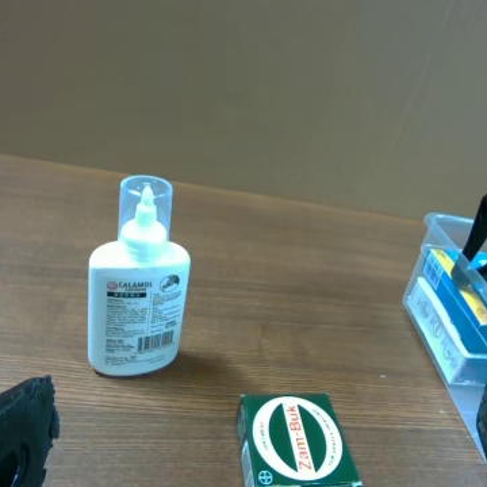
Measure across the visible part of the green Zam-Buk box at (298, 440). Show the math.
Physical span ≈ 6.4 cm
Edges: (241, 440), (344, 440)
Span in the image = 344 - 241 = 103 px
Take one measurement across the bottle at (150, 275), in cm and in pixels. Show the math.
Physical span ≈ 6.0 cm
Edges: (88, 275), (188, 275)
Span in the image = 188 - 88 = 100 px
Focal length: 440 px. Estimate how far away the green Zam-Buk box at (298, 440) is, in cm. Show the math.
Distance from the camera = focal length * physical span / span in the image = 440 * 6.4 / 103 = 27.3 cm
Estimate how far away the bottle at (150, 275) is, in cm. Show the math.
Distance from the camera = focal length * physical span / span in the image = 440 * 6.0 / 100 = 26.4 cm
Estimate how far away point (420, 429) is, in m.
0.326
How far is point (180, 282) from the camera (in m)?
0.285
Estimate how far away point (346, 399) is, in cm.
33.5
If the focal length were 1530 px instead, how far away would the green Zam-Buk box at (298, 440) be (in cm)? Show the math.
Distance from the camera = focal length * physical span / span in the image = 1530 * 6.4 / 103 = 95.1 cm
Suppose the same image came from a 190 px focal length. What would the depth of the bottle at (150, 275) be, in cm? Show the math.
Distance from the camera = focal length * physical span / span in the image = 190 * 6.0 / 100 = 11.4 cm
